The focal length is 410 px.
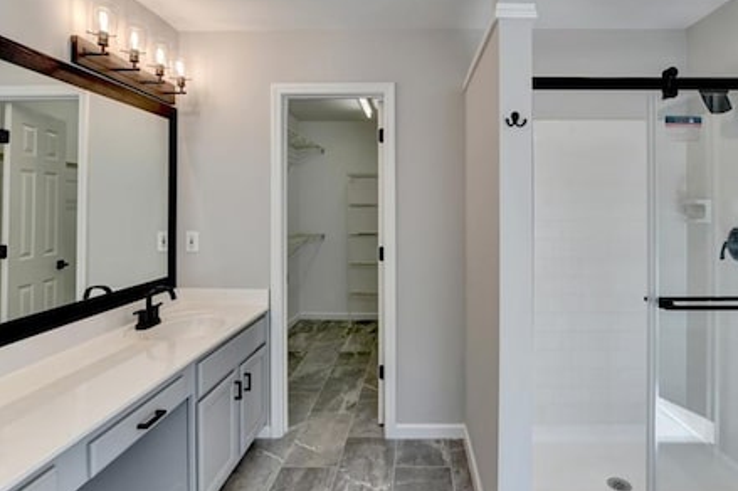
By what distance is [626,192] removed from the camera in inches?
92.6

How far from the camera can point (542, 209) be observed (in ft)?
8.07

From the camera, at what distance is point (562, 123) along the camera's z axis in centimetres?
237

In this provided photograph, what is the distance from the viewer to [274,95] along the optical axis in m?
2.56

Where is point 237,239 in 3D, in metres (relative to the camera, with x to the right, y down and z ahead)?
(-0.78, -0.06, 2.70)

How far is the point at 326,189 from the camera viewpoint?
5273 mm

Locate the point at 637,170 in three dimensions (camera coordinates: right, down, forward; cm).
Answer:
(172, -48, 232)

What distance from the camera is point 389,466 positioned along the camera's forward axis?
2.35 meters

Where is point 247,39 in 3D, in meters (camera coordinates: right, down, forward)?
(-0.72, -1.30, 2.58)

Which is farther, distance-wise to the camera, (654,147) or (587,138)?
(587,138)

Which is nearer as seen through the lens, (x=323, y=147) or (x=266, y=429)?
(x=266, y=429)

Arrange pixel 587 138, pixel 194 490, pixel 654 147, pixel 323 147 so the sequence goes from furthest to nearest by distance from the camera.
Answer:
pixel 323 147 → pixel 587 138 → pixel 194 490 → pixel 654 147

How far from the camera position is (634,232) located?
2.35m

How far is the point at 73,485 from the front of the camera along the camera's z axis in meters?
1.37

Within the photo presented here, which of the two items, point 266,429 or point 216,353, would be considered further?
point 266,429

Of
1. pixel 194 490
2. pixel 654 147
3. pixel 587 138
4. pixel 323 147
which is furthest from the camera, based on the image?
pixel 323 147

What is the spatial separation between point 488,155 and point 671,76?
84 centimetres

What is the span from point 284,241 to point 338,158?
8.95 ft

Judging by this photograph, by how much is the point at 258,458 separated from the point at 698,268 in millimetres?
2517

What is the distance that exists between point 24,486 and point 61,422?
22 cm

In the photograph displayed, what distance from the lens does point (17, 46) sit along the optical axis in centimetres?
171

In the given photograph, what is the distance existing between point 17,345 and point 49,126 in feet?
2.82

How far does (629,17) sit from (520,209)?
1724 mm
